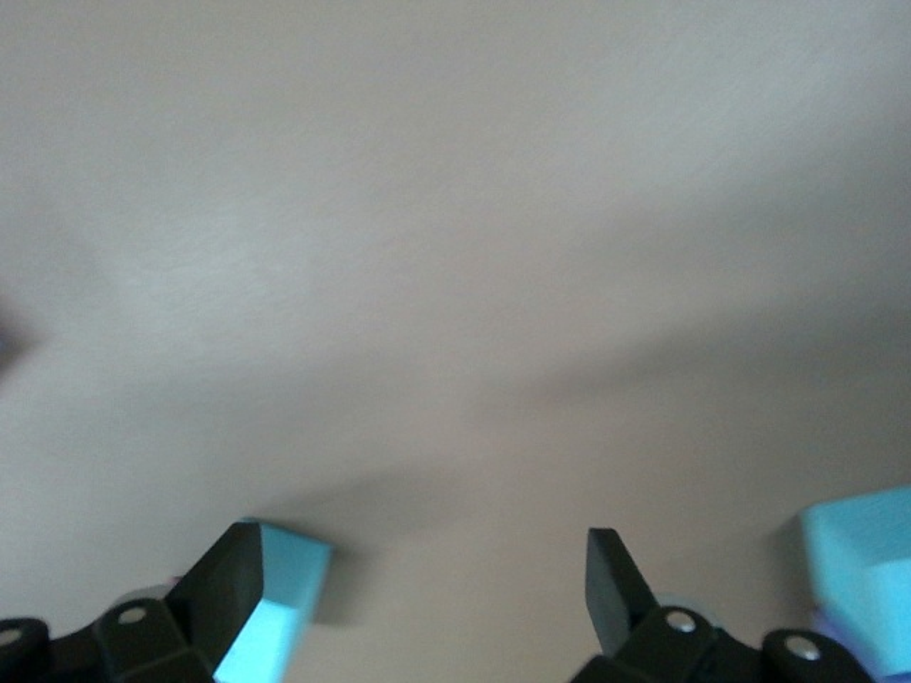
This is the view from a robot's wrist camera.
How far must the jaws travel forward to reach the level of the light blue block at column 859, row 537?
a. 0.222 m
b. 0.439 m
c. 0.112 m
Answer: c
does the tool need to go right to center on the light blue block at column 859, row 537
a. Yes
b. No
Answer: a
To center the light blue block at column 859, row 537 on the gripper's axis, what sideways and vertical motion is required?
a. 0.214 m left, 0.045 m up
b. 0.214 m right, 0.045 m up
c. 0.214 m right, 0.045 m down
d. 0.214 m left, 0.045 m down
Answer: c
